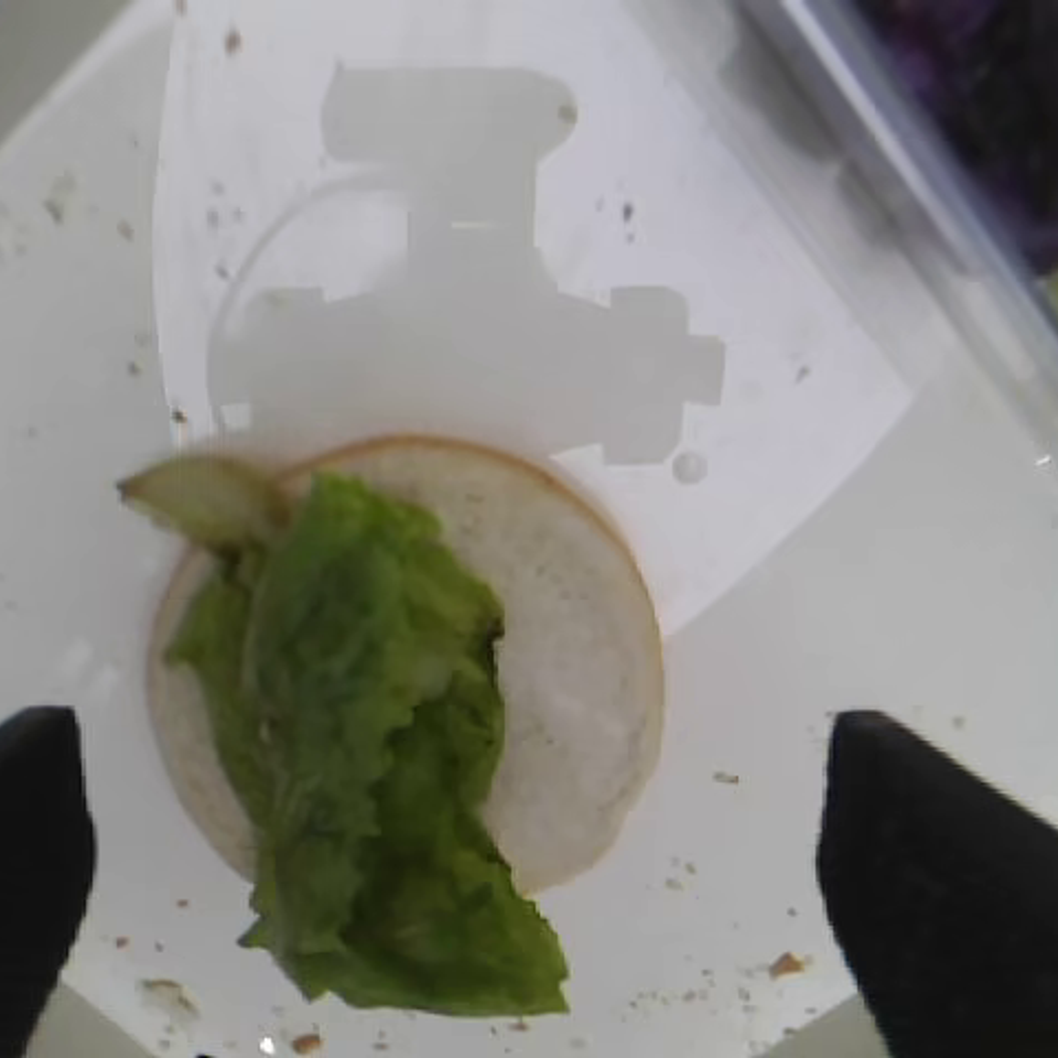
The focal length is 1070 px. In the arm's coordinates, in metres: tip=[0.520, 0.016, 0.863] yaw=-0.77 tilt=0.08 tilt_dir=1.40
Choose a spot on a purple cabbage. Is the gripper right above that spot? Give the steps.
Purple cabbage: at (1037, 89)
Spot straight below the gripper: (471, 560)
Gap right in the picture ≈ 0.079 m
Gap up in the picture ≈ 0.077 m
Picture right, in the arm's axes = (cos(yaw), sin(yaw)) = (cos(-0.77), sin(-0.77)) = (0.718, -0.696)
Picture up, in the arm's axes = (-sin(yaw), cos(yaw)) = (0.696, 0.718)
Move = gap right * picture right + gap up * picture up = 0.079 * (0.718, -0.696) + 0.077 * (0.696, 0.718) = (0.110, 0.000) m
New position = tip + move = (0.520, 0.016) + (0.110, 0.000) = (0.630, 0.016) m
Distance to move = sqrt(0.110^2 + 0.000^2) = 0.110 m
Lined up (within 0.02 m)? 0.110 >= 0.02, so no
